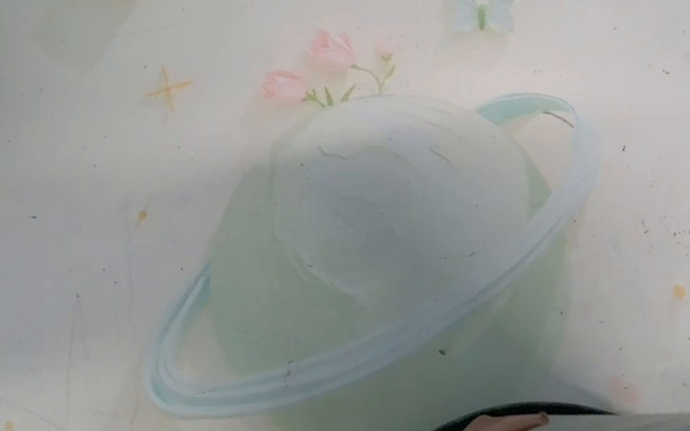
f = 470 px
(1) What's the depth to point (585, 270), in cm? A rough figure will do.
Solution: Around 25 cm
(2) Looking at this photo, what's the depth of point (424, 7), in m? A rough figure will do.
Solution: Around 0.31 m
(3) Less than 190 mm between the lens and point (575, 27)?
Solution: No
